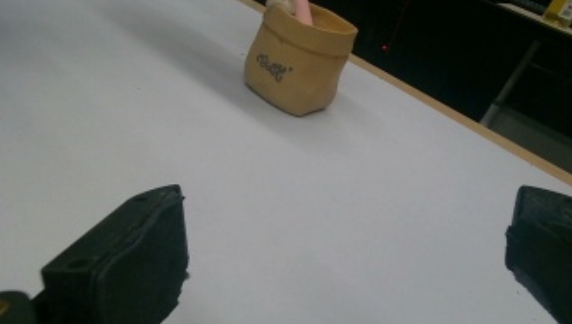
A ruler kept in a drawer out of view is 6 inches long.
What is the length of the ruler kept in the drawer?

6 inches

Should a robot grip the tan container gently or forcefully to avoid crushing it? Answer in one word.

Gently

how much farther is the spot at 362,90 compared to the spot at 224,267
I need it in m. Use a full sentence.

The spot at 362,90 is farther from the camera than the spot at 224,267 by 0.242 metres.

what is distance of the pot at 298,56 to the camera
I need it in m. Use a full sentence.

The distance between the camera and the pot at 298,56 comes out to 0.298 metres.

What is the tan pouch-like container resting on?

It is resting on a white tabletop.

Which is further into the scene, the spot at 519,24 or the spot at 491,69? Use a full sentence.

Comparing how far the spot at 519,24 and the spot at 491,69 are from the camera, the farther is the spot at 491,69.

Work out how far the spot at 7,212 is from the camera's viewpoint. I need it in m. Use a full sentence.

The distance from the camera to the spot at 7,212 is 0.177 metres.

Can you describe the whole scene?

A tan, pouch-like container with dark lettering stands near the far edge of a white tabletop, with something pink sticking out of it. Two dark gripper fingers reach in from the lower left and right. Beyond the table's light brown edge the background is mostly dark.

